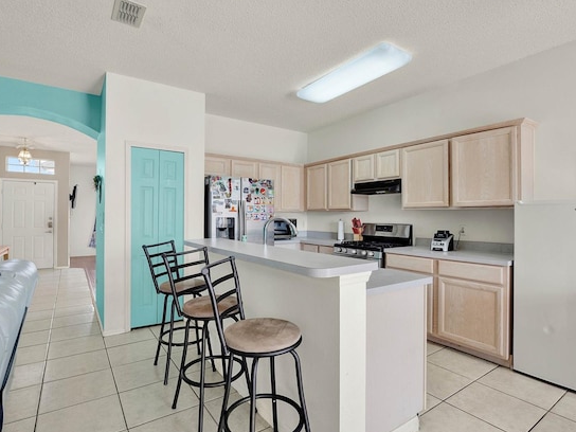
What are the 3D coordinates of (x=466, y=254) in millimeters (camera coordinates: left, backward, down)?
(-1730, -3115, 374)

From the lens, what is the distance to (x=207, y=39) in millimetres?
2735

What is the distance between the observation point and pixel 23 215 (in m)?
7.18

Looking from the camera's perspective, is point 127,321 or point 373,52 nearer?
point 373,52

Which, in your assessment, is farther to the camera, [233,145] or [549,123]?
[233,145]

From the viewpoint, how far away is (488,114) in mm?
3358

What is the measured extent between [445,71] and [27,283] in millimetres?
3952

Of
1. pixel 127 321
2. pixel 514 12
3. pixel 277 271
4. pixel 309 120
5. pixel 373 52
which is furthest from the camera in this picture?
pixel 309 120

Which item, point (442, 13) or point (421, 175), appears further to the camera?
point (421, 175)

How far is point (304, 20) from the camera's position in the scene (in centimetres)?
247

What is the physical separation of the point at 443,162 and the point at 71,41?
367 cm

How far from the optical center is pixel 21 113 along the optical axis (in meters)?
3.62

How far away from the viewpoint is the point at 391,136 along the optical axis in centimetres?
434

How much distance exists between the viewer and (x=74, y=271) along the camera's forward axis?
7127 mm

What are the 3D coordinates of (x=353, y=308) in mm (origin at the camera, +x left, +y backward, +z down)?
(-302, -1488, 428)

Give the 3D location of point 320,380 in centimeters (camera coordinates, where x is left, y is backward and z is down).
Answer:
(-16, -157, 80)

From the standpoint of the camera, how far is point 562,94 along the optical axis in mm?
2868

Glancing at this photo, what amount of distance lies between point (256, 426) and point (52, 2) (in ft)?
10.3

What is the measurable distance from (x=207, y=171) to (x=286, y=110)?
1.41 metres

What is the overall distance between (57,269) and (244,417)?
7310 mm

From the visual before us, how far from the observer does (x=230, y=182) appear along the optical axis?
425 centimetres

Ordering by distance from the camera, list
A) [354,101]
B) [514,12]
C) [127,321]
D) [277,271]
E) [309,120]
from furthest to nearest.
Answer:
[309,120], [354,101], [127,321], [514,12], [277,271]

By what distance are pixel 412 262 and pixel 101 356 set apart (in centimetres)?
311
